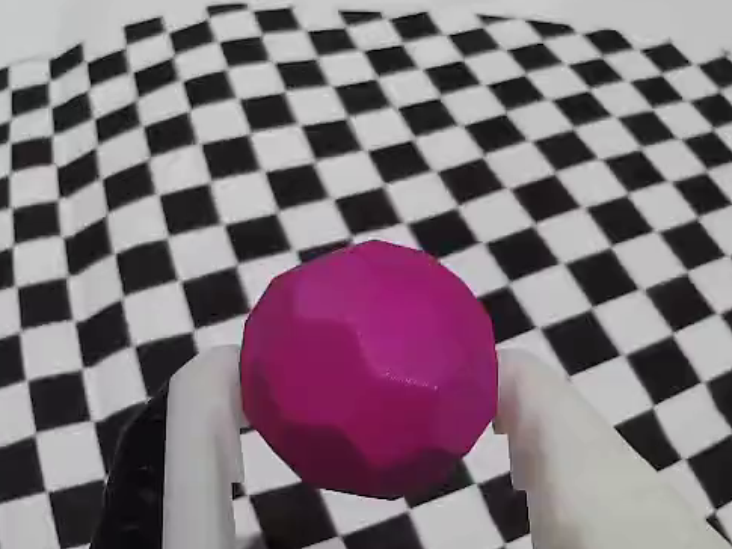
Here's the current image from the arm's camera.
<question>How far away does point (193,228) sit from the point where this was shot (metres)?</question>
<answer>0.282 m</answer>
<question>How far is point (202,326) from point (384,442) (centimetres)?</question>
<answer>16.3 cm</answer>
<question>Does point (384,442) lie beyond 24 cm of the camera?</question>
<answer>no</answer>
